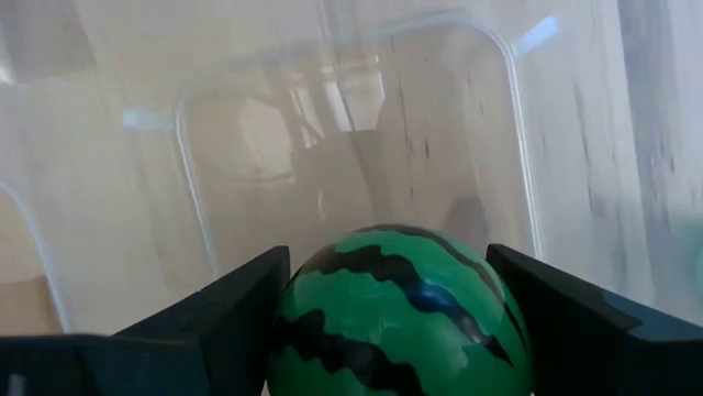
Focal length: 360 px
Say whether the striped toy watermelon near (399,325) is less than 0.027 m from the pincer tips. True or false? False.
